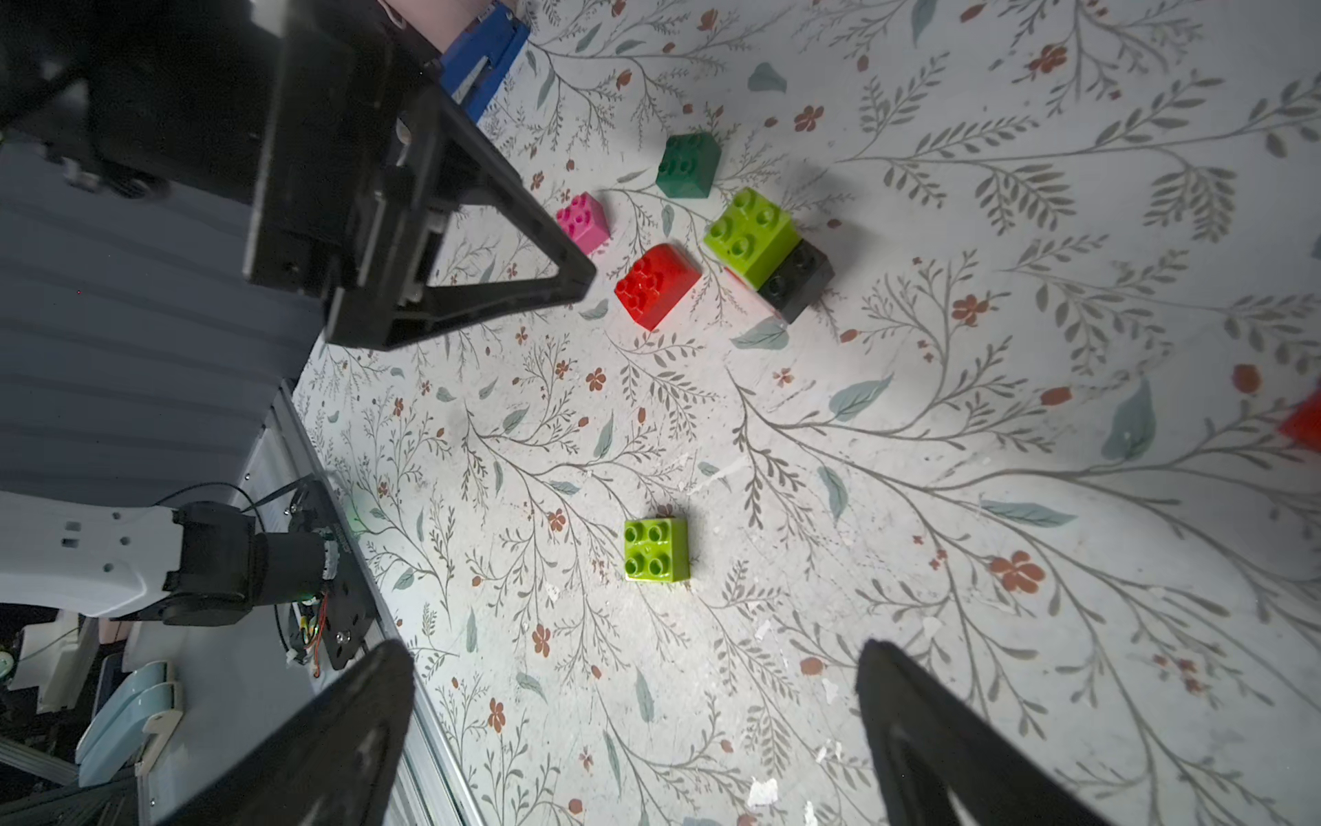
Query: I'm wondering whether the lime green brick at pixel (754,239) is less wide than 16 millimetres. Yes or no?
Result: No.
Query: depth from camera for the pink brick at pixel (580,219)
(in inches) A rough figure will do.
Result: ~14 inches.
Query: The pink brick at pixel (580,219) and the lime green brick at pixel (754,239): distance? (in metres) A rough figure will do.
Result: ~0.17 metres.
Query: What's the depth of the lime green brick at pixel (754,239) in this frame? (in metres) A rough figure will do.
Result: ~0.21 metres.
